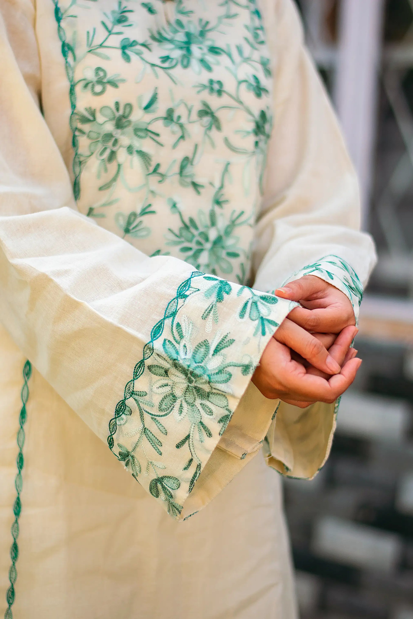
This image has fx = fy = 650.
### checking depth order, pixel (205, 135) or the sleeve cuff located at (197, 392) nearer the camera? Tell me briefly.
I'd say the sleeve cuff located at (197, 392).

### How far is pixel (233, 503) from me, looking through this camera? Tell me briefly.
Roughly 34.1 inches from the viewpoint.

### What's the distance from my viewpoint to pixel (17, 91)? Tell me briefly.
The camera is 29.3 inches from pixel (17, 91).

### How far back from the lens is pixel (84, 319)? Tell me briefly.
The camera is 26.0 inches from pixel (84, 319).

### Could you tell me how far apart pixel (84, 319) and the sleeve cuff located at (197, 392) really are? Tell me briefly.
Close to 5.5 inches.

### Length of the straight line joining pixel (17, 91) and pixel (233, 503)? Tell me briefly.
~22.9 inches

